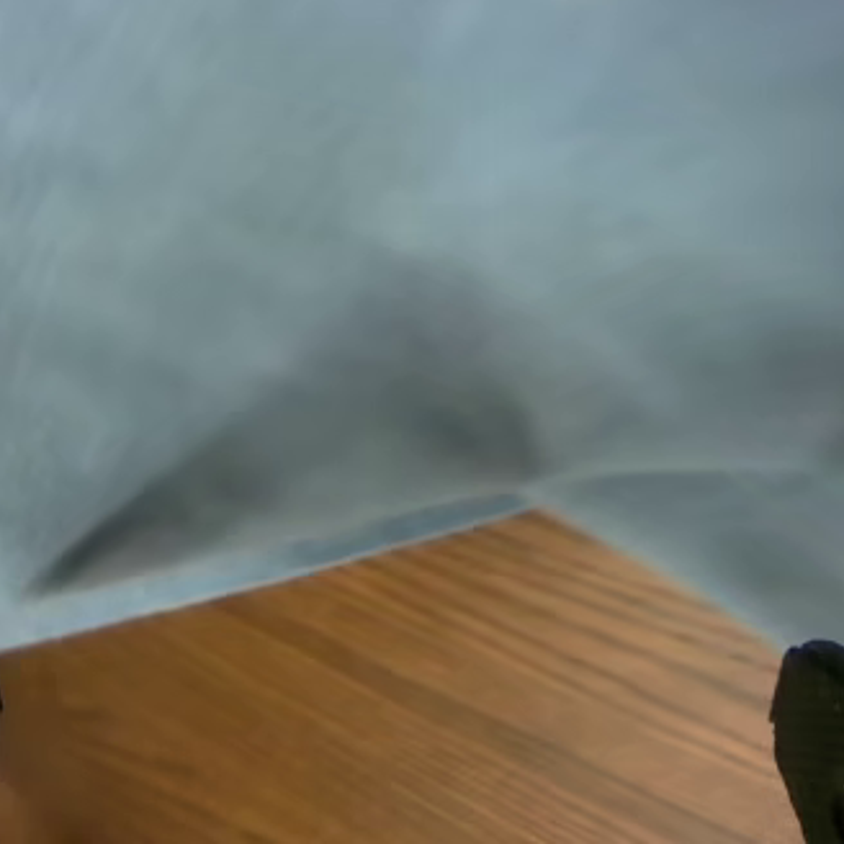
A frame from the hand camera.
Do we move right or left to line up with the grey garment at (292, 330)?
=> Looks like left.
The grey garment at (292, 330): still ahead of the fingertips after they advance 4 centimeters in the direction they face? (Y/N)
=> Y.
